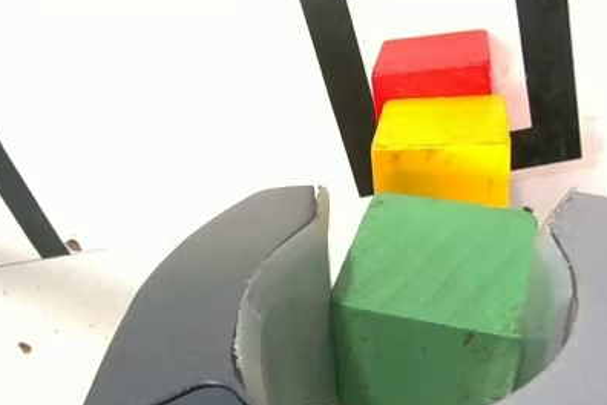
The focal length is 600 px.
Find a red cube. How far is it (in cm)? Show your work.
Location: (445, 65)
Edges: (373, 81), (490, 65)
Size in pixels = sqrt((490 - 373)^2 + (81 - 65)^2) = 118 px
True size: about 3.9 cm
Distance from the camera = focal length * true size / size in pixels = 600 * 3.9 / 118 = 19.8 cm
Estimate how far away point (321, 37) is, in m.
0.24
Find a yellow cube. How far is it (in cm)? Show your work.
Location: (437, 148)
Edges: (373, 151), (509, 151)
Size in pixels = 509 - 373 = 136 px
True size: about 3.9 cm
Distance from the camera = focal length * true size / size in pixels = 600 * 3.9 / 136 = 17.2 cm
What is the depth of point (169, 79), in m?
0.26
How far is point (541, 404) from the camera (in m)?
0.06
